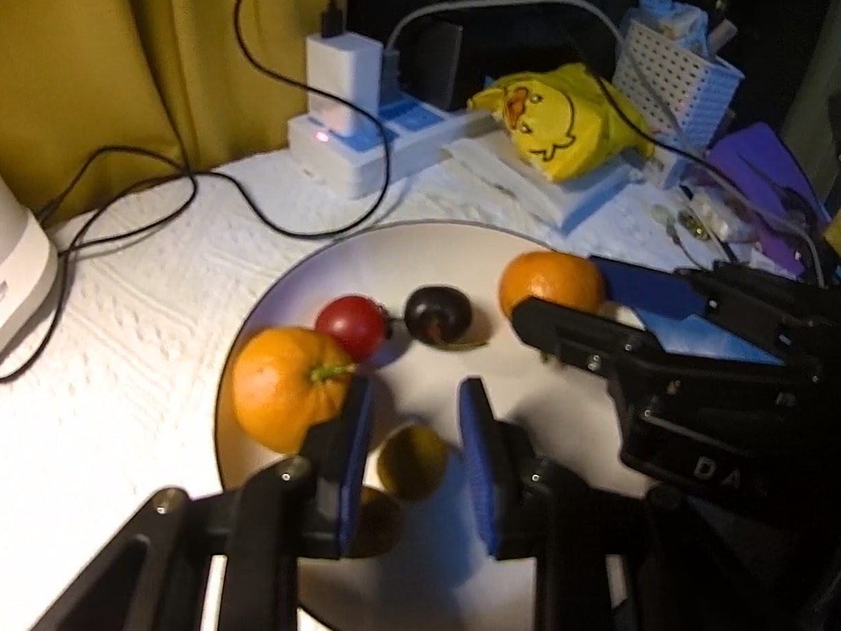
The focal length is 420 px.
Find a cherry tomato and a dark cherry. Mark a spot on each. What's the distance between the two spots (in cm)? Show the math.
Cherry tomato: at (351, 323), depth ≈ 15.1 cm
Dark cherry: at (435, 311), depth ≈ 16.2 cm
Offset in the image plane ≈ 3.2 cm
Depth offset = 16.2 - 15.1 = 1.1 cm
Total distance = sqrt(offset in the image plane^2 + depth offset^2) = sqrt(3.2^2 + 1.1^2) = 3.4 cm
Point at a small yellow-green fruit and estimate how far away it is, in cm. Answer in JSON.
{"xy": [414, 461], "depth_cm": 12.2}
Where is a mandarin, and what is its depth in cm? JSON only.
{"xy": [551, 283], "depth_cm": 15.0}
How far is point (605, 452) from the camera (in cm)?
15.1
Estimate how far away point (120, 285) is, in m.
0.180
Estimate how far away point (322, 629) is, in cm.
10.3
